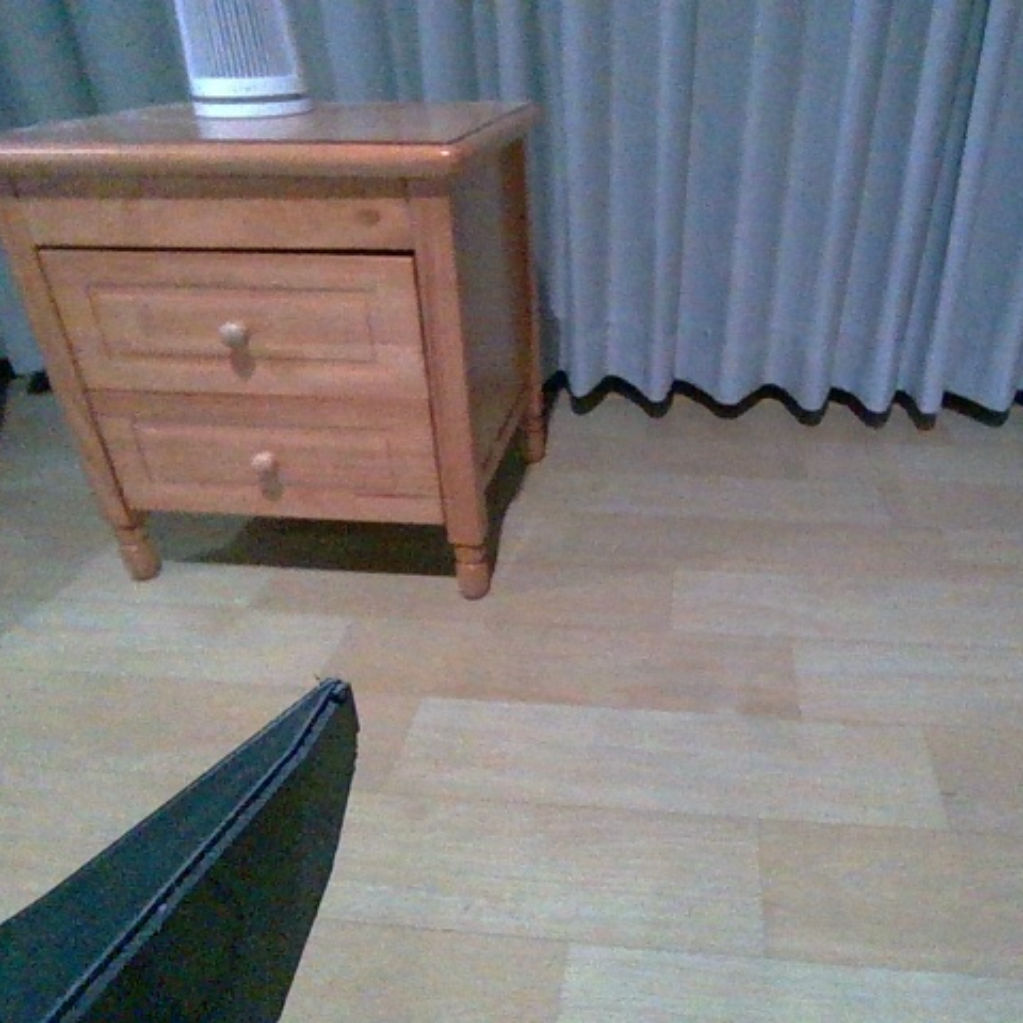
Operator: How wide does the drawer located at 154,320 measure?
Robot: 13.6 centimeters
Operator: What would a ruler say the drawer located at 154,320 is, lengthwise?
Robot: 35.5 centimeters
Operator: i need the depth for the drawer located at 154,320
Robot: 81.9 centimeters
